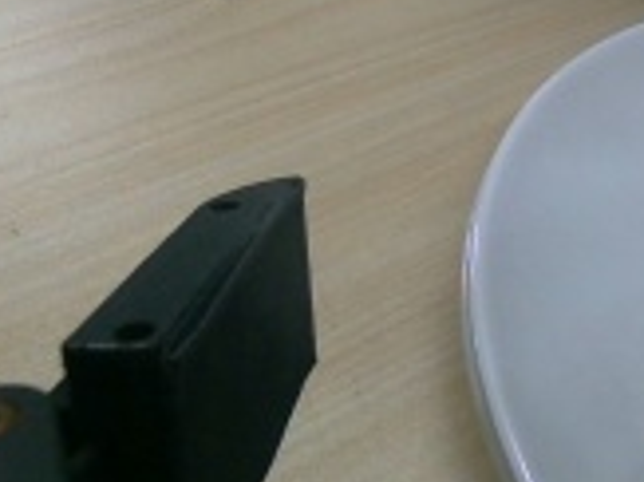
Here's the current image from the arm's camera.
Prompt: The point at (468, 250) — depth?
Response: approx. 150 mm

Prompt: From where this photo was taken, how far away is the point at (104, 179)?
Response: approx. 199 mm

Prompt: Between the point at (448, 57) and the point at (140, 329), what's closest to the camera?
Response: the point at (140, 329)

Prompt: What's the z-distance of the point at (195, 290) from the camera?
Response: approx. 77 mm

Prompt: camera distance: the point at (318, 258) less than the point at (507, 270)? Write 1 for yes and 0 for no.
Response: 0

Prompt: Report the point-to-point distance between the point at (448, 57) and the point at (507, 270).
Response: approx. 93 mm

